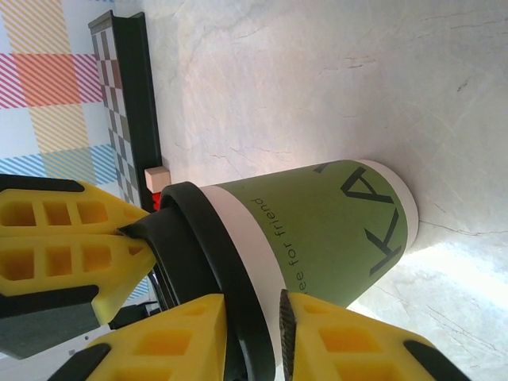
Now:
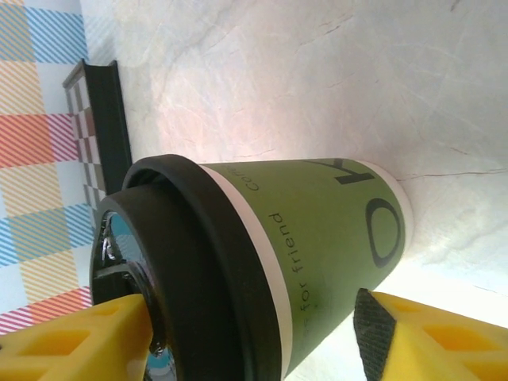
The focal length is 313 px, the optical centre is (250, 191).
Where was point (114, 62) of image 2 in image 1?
[142, 14]
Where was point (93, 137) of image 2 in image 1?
[119, 90]
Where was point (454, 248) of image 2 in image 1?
[420, 277]
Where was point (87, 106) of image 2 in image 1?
[114, 58]
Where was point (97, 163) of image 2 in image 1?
[123, 115]
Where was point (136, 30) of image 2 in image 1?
out of view
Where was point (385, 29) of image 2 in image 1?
[401, 84]
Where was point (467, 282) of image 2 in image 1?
[424, 304]
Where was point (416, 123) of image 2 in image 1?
[411, 174]
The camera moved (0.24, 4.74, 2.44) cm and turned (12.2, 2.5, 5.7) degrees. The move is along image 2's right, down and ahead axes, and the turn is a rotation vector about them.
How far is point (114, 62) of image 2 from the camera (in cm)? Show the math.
In image 1: (142, 14)
Lens distortion: small
Corrected for the turn = (142, 14) rotated by (-12.2, -2.5, -5.7) degrees = (124, 102)
Disparity in y = 102 - 62 = 40 px
Pixels from centre = 102 - 191 = -89 px
Depth = (focal length · move down - pixels from centre · move ahead) / disparity = (313 · 4.74 - (-89) · 2.44) / 40 = (1483.62 - (-217.16)) / 40 = 1700.78 / 40 = 42.5 cm
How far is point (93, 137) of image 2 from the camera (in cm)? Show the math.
In image 1: (119, 90)
Lens distortion: small
Corrected for the turn = (119, 90) rotated by (-12.2, -2.5, -5.7) degrees = (102, 172)
Disparity in y = 172 - 137 = 35 px
Pixels from centre = 172 - 191 = -19 px
Depth = (focal length · move down - pixels from centre · move ahead) / disparity = (313 · 4.74 - (-19) · 2.44) / 35 = (1483.62 - (-46.36)) / 35 = 1529.98 / 35 = 43.7 cm
